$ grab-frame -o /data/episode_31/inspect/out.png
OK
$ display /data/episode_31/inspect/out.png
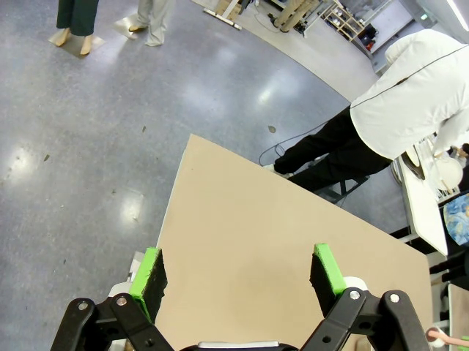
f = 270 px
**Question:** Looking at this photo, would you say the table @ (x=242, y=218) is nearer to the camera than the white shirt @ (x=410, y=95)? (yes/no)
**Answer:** yes

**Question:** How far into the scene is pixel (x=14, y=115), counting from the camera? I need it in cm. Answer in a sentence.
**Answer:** It's 105.7 cm away.

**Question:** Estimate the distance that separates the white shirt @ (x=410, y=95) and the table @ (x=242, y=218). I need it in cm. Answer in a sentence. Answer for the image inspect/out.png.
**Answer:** They're about 82.9 cm apart.

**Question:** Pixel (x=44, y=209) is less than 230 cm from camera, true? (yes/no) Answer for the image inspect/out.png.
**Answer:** yes

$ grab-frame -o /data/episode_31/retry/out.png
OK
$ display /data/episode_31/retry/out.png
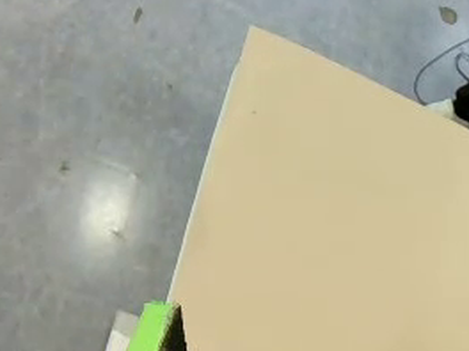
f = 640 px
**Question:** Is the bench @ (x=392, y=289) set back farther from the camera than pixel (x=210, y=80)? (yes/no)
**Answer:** no

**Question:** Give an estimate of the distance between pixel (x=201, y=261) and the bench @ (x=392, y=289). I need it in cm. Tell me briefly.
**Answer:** Approximately 15.5 cm.

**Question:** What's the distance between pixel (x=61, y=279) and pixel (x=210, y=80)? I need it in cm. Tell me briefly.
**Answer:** Estimated: 59.9 cm.

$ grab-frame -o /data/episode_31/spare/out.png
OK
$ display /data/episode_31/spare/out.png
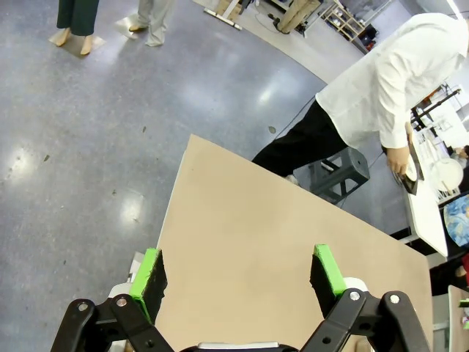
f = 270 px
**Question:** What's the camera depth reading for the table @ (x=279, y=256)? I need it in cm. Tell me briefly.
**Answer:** Depth: 52.3 cm.

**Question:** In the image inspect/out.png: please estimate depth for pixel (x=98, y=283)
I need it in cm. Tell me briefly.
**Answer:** Around 99.7 cm.

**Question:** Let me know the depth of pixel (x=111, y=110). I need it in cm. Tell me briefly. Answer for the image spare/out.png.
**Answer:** Approximately 139.9 cm.

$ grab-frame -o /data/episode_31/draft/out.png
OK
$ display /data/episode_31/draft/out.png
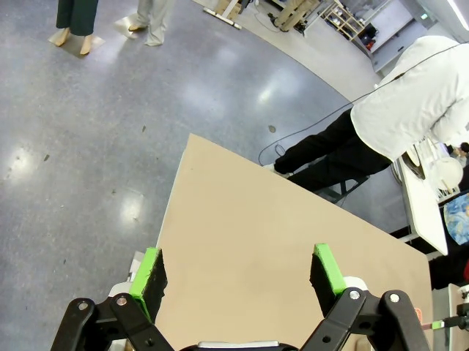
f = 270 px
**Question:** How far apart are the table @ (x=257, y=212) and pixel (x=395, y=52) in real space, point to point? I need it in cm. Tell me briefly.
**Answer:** roughly 668.6 cm

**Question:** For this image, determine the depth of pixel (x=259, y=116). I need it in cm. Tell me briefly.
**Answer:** 211.8 cm, roughly.

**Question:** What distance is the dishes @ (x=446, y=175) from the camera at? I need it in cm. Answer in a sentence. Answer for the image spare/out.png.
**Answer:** I'd estimate 134.5 cm.

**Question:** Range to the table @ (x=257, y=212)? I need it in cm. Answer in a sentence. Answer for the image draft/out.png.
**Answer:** That's 54.2 cm.

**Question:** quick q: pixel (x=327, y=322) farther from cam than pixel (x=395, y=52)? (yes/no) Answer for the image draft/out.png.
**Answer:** no

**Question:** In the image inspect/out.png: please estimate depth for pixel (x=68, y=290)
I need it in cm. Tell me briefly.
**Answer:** Close to 91.0 cm.

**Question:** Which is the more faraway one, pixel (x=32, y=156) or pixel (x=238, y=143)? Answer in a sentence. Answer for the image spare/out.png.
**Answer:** It would be pixel (x=238, y=143).

